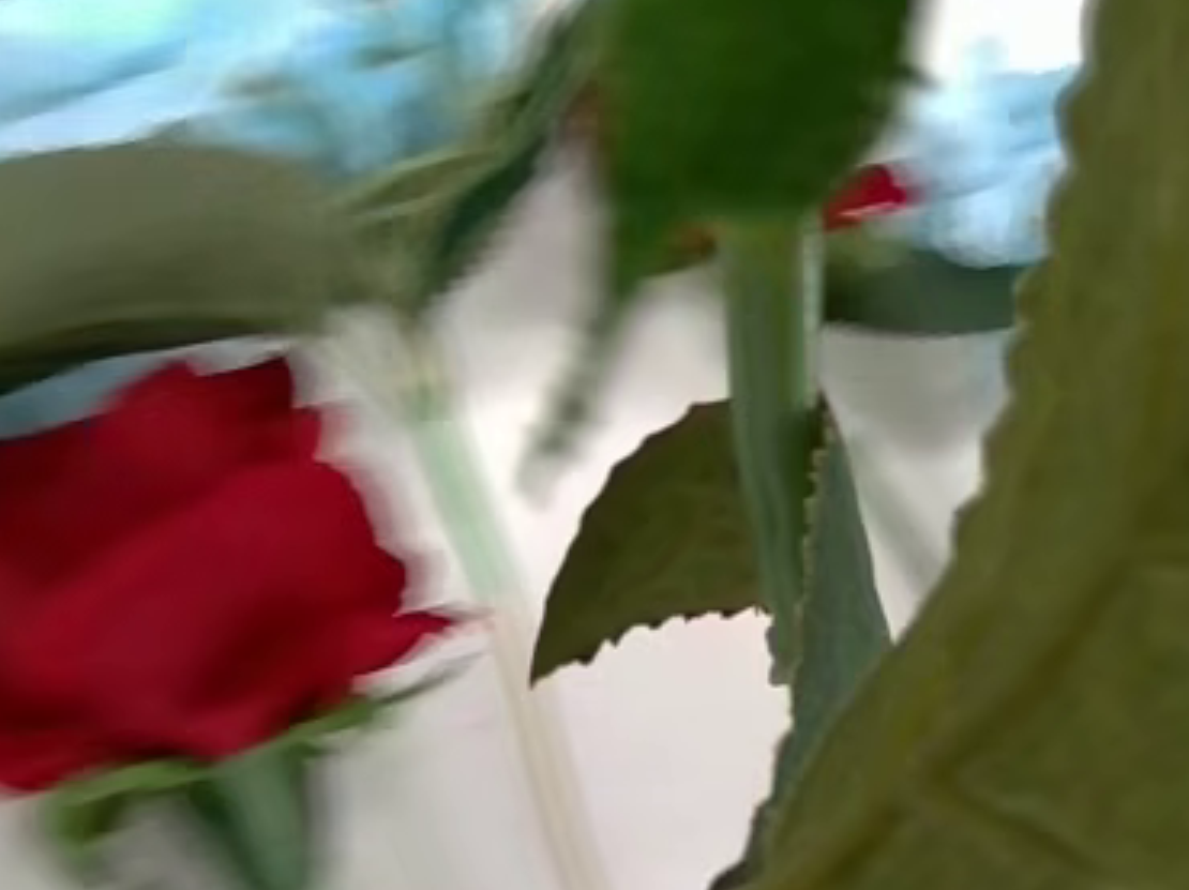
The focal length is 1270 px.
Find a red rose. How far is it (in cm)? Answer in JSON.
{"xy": [204, 567], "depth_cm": 18.6}
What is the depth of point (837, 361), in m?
0.41
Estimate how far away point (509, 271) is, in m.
0.32
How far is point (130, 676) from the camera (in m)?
0.19
